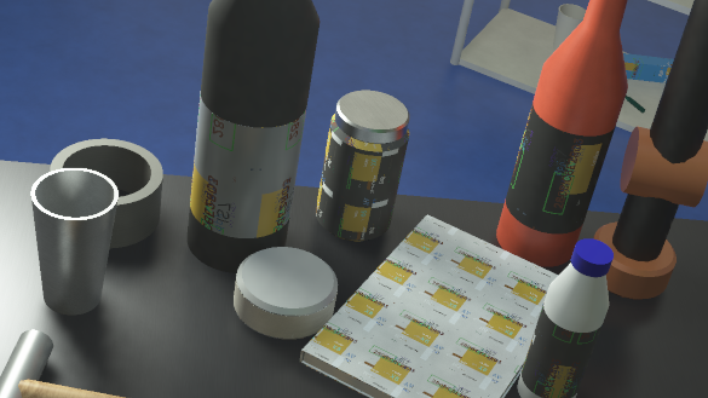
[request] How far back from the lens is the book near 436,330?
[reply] approximately 106.3 cm
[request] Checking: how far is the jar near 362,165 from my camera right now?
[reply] approximately 110.4 cm
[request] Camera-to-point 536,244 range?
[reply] approximately 116.0 cm
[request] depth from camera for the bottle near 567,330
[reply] approximately 97.2 cm
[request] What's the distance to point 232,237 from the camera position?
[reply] approximately 108.0 cm
